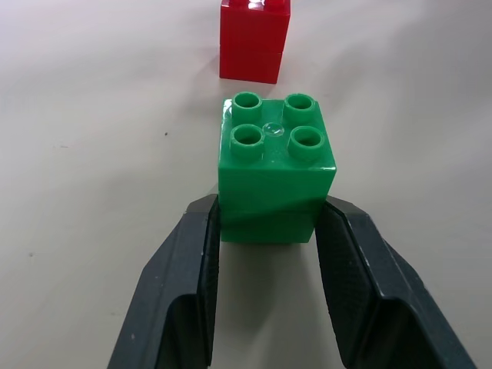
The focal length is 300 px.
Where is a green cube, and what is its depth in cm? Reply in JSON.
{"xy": [277, 168], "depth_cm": 7.9}
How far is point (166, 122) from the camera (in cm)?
14.5
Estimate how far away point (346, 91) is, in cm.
16.3
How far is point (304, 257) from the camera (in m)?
0.104
